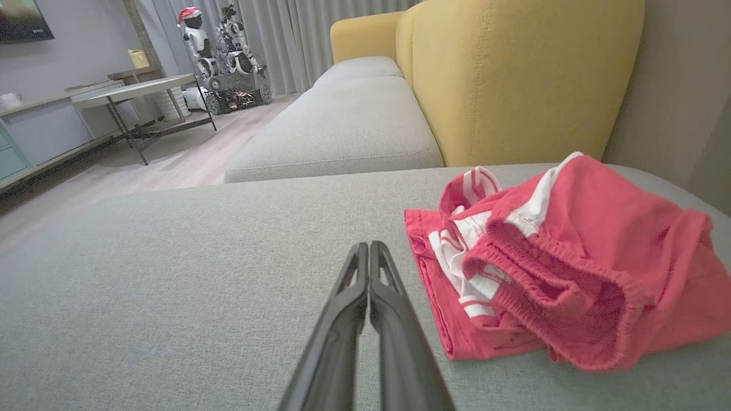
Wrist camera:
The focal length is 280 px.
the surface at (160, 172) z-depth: 1.72 m
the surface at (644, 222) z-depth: 0.19 m
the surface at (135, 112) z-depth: 2.51 m
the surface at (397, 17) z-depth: 2.39 m
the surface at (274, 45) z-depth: 3.29 m
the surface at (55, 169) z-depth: 2.14 m
